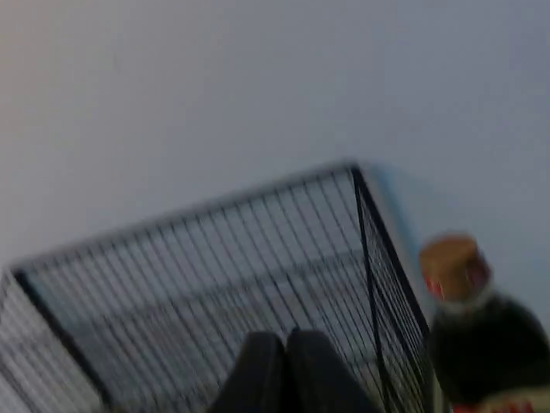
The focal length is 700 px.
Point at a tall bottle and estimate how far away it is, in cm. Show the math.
Position in the image: (488, 359)
Opposite edges: (435, 380), (549, 339)
Size in the image = √((549 - 435)² + (380 - 339)²) = 121 px
Real size ≈ 6.7 cm
Distance from the camera = focal length · real size / size in the image = 700 · 6.7 / 121 = 38.8 cm
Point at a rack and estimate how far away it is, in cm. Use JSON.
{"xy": [217, 274], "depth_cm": 66.4}
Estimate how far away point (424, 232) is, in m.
0.609
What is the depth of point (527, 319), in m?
0.399
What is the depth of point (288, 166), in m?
0.595
